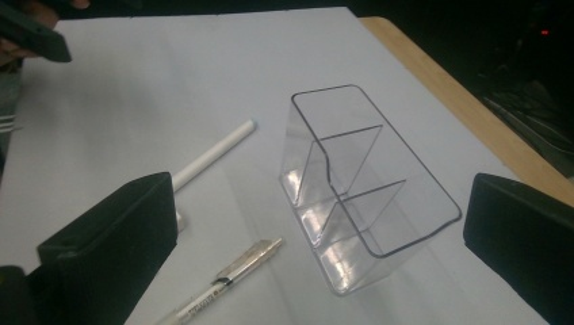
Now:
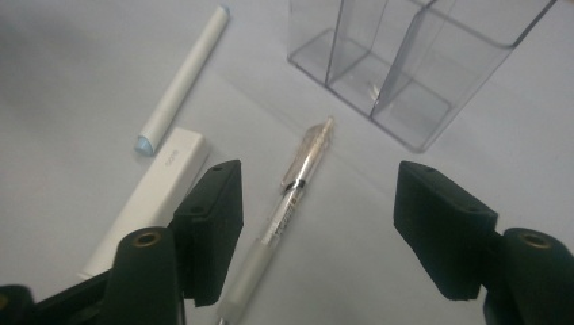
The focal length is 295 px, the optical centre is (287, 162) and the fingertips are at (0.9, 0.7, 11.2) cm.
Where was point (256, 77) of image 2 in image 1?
[248, 183]
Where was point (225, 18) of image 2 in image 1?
[250, 129]
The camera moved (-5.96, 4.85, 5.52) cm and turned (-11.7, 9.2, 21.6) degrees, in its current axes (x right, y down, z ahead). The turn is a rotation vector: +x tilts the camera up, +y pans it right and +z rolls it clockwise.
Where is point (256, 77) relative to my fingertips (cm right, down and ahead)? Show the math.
Same point in image 1: (248, 183)
Lens distortion: small
Corrected for the turn = (248, 183) rotated by (11.7, -9.2, -21.6) degrees = (199, 146)
Parallax in y = 146 - 77 = 69 px
Pixels from centre = 146 - 162 = -16 px
Depth = (focal length * move down - pixels from centre * move ahead) / parallax = (295 * 4.85 - (-16) * 5.52) / 69 = (1430.75 - (-88.32)) / 69 = 1519.07 / 69 = 22.0 cm
Right of the camera = (x - centre x) * depth / focal length = (256 - 287) * 22.0 / 295 = -2.3 cm
Down from the camera = (y - centre y) * depth / focal length = (77 - 162) * 22.0 / 295 = -6.3 cm
From the fingertips = (right, down, depth) - fingertips = (-2.3, -6.3, 22.0) - (0.9, 0.7, 11.2) = (-3.2, -7.0, 10.8) cm
Between the fingers? no
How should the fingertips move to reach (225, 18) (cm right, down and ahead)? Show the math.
Same point in image 1: (250, 129)
Lens distortion: small
Corrected for the turn = (250, 129) rotated by (11.7, -9.2, -21.6) degrees = (177, 91)
Parallax in y = 91 - 18 = 73 px
Pixels from centre = 91 - 162 = -71 px
Depth = (focal length * move down - pixels from centre * move ahead) / parallax = (295 * 4.85 - (-71) * 5.52) / 73 = (1430.75 - (-391.92)) / 73 = 1822.67 / 73 = 25.0 cm
Right of the camera = (x - centre x) * depth / focal length = (225 - 287) * 25.0 / 295 = -5.3 cm
Down from the camera = (y - centre y) * depth / focal length = (18 - 162) * 25.0 / 295 = -12.2 cm
From the fingertips = (right, down, depth) - fingertips = (-5.3, -12.2, 25.0) - (0.9, 0.7, 11.2) = (-6.2, -12.9, 13.8) cm
Between the fingers? no
